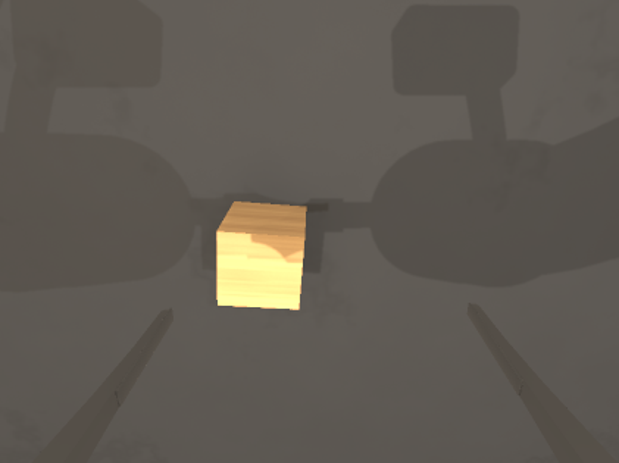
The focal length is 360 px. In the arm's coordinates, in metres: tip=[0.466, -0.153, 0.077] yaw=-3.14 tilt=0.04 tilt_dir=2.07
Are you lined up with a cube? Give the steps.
Cube: at (260, 256)
Going straight down, the gripper lands at: (318, 199)
Error right in the picture ≈ -0.029 m
Error up in the picture ≈ -0.014 m
Picture right, in the arm's axes = (cos(yaw), sin(yaw)) = (cos(-3.14), sin(-3.14)) = (-1.000, -0.002)
Picture up, in the arm's axes = (-sin(yaw), cos(yaw)) = (0.002, -1.000)
Move = error right × picture right + error up × picture up = -0.029 × (-1.000, -0.002) + (-0.014) × (0.002, -1.000) = (0.029, 0.014) m
Goal = tip + move = (0.466, -0.153) + (0.029, 0.014) = (0.495, -0.139) m
Distance to move = √(0.029² + 0.014²) = 0.032 m
Lined up (within 0.02 m)? 0.032 ≥ 0.02, so no
